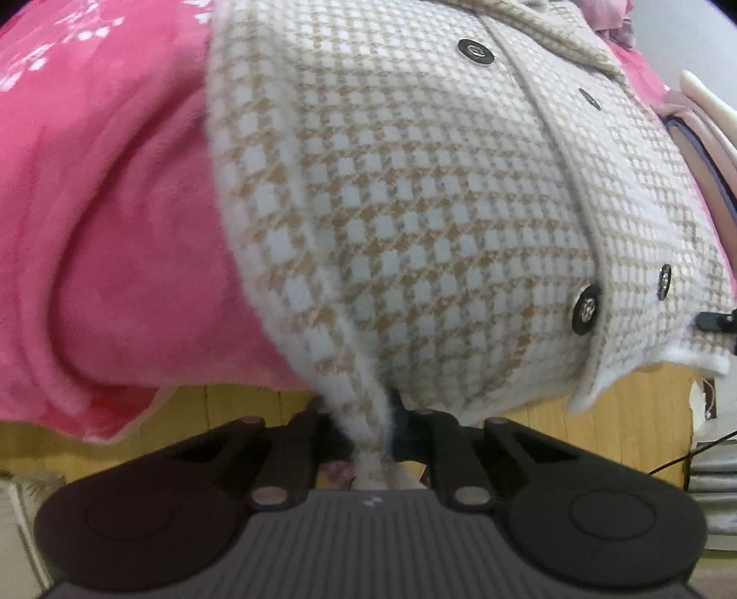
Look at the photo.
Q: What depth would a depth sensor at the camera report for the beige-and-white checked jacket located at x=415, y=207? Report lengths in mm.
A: 116 mm
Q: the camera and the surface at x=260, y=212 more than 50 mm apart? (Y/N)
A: Y
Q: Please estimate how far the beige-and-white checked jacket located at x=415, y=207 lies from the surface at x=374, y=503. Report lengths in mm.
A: 94 mm
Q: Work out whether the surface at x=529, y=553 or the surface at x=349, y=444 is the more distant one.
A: the surface at x=349, y=444
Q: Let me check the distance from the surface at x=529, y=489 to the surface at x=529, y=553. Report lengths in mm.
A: 18 mm
